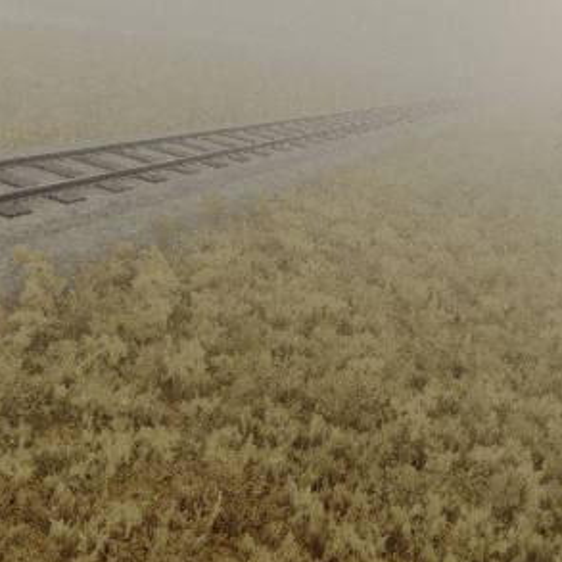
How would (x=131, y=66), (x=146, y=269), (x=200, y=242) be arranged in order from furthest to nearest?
(x=131, y=66) → (x=200, y=242) → (x=146, y=269)

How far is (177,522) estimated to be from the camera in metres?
6.06

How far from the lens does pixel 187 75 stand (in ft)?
105

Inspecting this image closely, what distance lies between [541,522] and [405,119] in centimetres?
2368

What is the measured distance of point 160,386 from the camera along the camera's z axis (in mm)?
7634

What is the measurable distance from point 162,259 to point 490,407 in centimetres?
542

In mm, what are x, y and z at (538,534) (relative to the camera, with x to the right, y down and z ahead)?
(2598, 2523, 6210)

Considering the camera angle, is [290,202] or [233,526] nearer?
[233,526]

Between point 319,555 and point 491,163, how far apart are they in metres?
18.4

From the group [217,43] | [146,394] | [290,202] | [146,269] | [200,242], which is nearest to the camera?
[146,394]

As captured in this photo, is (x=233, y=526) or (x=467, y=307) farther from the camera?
(x=467, y=307)

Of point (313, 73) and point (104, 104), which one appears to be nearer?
point (104, 104)

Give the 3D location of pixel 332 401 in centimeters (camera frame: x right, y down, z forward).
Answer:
(66, 137, 746)

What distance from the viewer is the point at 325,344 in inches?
354

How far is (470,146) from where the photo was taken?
2467 centimetres

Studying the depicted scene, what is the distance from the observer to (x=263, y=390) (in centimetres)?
779

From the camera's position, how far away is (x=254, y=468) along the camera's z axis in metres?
6.27

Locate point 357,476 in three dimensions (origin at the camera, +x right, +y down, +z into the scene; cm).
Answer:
(83, 194, 655)

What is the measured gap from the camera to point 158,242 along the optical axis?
11.0 m

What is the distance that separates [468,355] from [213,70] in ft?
97.9

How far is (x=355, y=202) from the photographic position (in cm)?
1458
